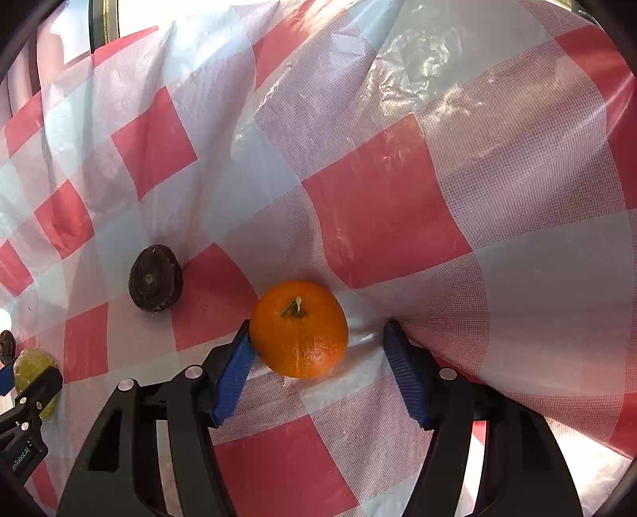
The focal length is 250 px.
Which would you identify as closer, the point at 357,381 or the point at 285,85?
the point at 285,85

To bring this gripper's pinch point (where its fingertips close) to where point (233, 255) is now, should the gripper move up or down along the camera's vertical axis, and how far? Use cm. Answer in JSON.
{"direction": "up", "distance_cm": 4.1}

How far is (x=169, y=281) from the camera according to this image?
0.103 metres

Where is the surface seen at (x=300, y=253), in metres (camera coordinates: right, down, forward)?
(-0.008, -0.005, 0.103)

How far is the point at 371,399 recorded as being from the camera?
9.4 centimetres

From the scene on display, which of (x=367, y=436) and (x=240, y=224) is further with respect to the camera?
(x=240, y=224)

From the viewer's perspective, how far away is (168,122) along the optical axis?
98 mm

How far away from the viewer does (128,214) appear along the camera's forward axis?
118mm

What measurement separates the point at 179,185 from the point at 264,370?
0.105m

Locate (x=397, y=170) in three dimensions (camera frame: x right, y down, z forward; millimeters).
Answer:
(23, -28, 68)

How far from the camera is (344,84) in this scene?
68 millimetres

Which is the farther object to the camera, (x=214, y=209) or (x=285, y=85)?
(x=214, y=209)

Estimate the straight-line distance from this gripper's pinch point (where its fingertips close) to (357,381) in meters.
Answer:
0.037

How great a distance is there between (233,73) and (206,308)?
122mm

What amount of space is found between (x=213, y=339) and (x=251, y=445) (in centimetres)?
5.5

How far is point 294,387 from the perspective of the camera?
0.098 m

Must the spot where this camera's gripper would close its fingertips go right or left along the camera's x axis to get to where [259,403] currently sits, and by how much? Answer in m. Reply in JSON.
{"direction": "left", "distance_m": 0.028}

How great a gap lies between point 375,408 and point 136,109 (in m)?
0.198

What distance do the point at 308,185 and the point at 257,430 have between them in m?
0.104

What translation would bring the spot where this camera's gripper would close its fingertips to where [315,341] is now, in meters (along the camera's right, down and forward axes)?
(-0.003, -0.008, -0.043)

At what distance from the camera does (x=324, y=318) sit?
0.089m

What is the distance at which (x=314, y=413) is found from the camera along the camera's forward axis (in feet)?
0.298

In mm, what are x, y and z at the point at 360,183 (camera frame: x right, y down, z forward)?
(14, -27, 78)

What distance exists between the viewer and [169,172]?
4.33 inches
